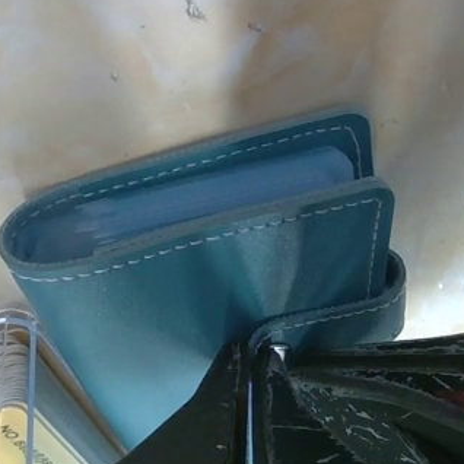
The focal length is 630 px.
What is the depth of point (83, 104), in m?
0.113
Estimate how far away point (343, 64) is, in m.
0.117
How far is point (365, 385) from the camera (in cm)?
12.4
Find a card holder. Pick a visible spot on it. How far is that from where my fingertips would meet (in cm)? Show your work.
Where the fingertips would meet: pixel (248, 366), depth ≈ 14.9 cm
Card holder: pixel (209, 247), depth ≈ 12.3 cm
Forward = object depth - fingertip depth = 12.3 - 14.9 = -2.6 cm
Right of the fingertips ≈ -0.8 cm
Down from the fingertips ≈ -2.7 cm
Straight-line distance = sqrt(forward^2 + right^2 + down^2) = sqrt((-2.6)^2 + (-0.8)^2 + (-2.7)^2) = 3.8 cm
